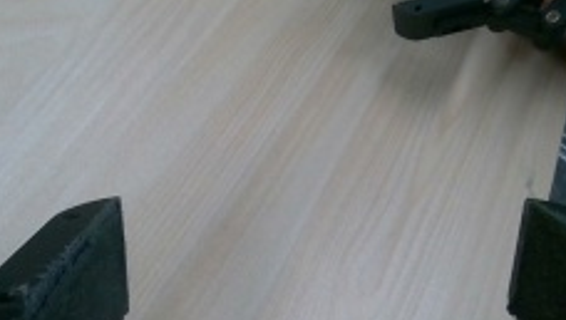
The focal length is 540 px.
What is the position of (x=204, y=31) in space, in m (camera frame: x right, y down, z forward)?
(-0.037, -0.060, 0.254)

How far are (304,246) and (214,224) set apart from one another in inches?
1.47

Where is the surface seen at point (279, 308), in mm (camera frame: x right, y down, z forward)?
(-1, 56, 197)

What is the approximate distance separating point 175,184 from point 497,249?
0.15m

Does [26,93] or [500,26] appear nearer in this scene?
[26,93]

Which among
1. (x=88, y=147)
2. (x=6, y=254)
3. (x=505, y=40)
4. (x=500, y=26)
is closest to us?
(x=6, y=254)

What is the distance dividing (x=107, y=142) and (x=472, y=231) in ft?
0.55

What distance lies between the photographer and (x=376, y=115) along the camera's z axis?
0.27 metres

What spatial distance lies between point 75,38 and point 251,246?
0.374 ft

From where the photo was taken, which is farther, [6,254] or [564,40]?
[564,40]

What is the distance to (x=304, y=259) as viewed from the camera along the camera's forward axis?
212 millimetres

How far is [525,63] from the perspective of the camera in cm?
33.7

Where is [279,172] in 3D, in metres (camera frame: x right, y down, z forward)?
(-0.002, 0.006, 0.229)

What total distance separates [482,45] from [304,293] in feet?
0.68

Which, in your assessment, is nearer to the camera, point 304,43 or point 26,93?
point 26,93

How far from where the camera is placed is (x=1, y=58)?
20.8 cm

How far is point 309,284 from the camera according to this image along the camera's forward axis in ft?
0.68

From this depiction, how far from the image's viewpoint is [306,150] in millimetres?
240

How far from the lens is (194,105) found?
230mm

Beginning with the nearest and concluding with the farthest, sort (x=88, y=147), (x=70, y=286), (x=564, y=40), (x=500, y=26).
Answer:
(x=70, y=286) < (x=88, y=147) < (x=500, y=26) < (x=564, y=40)

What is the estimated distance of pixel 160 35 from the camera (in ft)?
0.80

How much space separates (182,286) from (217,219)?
0.03 m

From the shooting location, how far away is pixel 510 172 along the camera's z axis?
0.28 m
